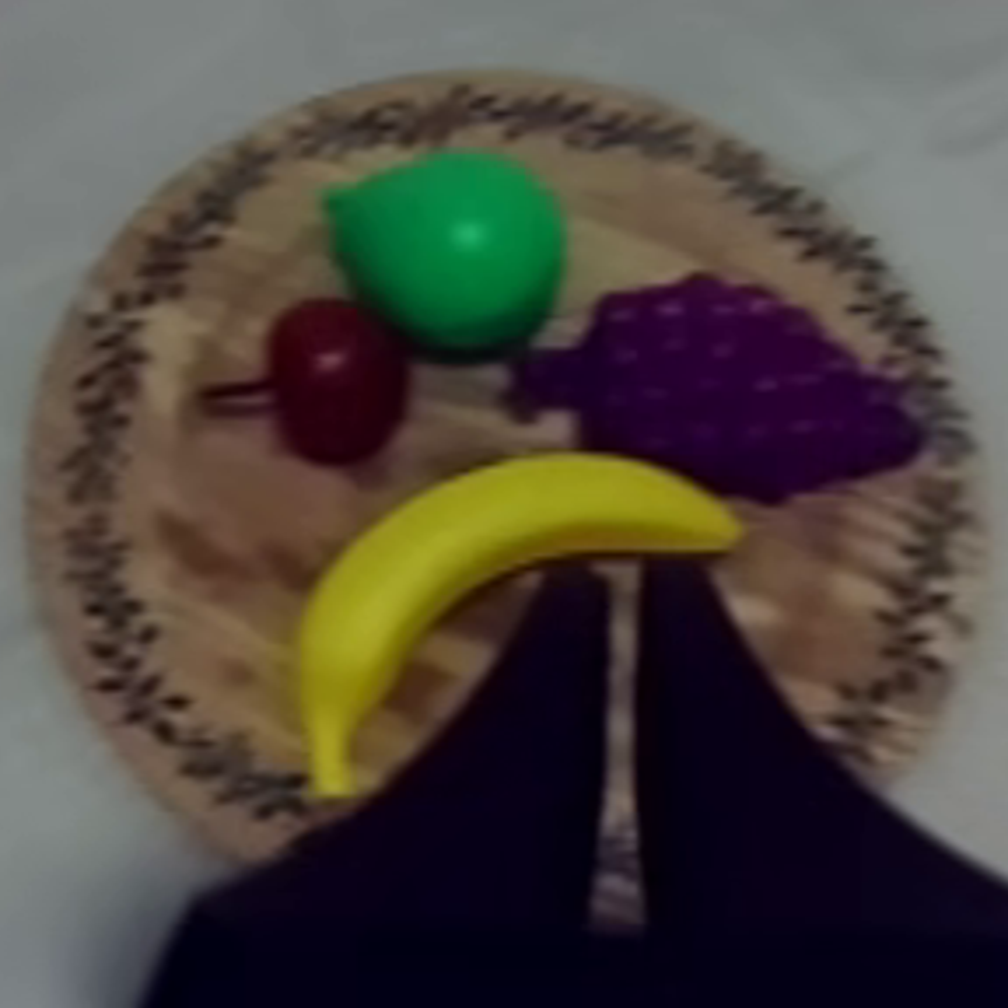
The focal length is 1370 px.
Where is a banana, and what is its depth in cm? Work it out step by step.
Location: (477, 551)
Edges: (299, 706), (653, 467)
Size in the image = sqrt((653 - 299)**2 + (706 - 467)**2) = 427 px
Real size ~ 12.3 cm
Distance = focal length * real size / size in the image = 1370 * 12.3 / 427 = 39.5 cm
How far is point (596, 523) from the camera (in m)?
0.388
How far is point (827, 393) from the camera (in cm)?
41.2
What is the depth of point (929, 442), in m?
0.447
